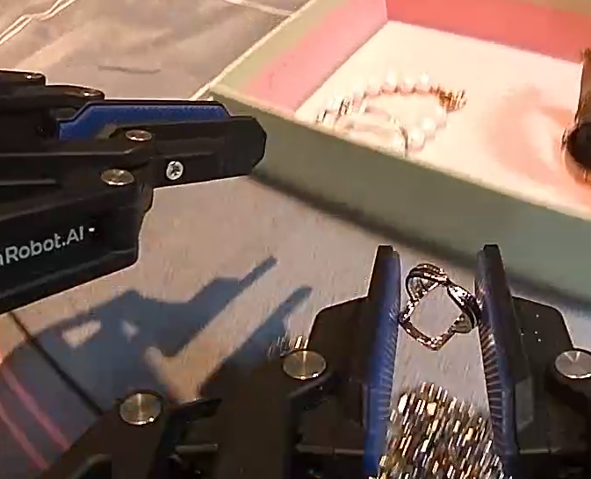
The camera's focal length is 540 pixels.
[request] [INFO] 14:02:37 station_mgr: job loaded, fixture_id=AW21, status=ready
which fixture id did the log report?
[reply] AW21
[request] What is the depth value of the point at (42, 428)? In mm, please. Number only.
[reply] 197
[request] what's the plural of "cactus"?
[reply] Cacti or cactuses
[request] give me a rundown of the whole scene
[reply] A black gripper with blue-lined jaws has a silver-coloured ring between its fingers, with a sparkly, multi-toned item below it. Behind it is an open pale-green box with a pink and white interior holding a pearl bracelet and part of a dark cylindrical object. Another black and blue robot part reaches in from the left, casting shadows on the grey surface.
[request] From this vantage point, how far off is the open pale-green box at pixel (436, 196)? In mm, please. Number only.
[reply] 191
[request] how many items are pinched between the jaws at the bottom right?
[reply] There is one item between those jaws.
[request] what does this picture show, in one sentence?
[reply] A robot gripper holds a small silver-coloured ring in front of an open box with jewellery inside.
